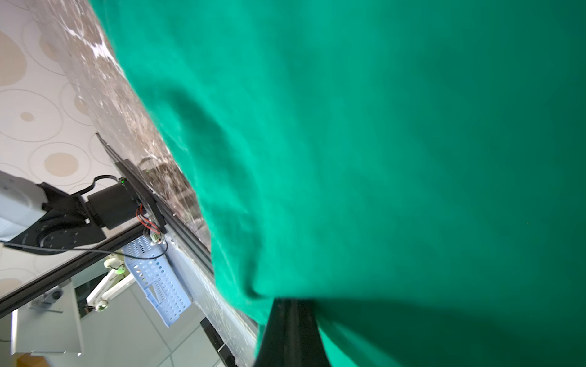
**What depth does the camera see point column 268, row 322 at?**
Depth: 74 millimeters.

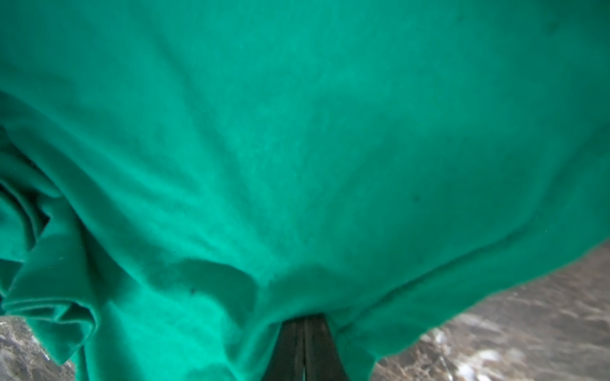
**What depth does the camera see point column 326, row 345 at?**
Depth: 68 millimeters.

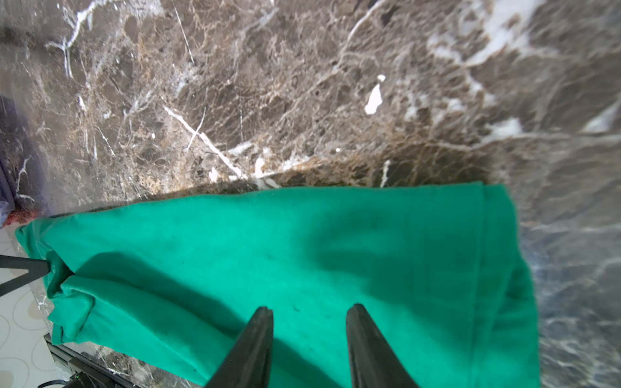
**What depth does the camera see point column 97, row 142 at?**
Depth: 216 millimeters.

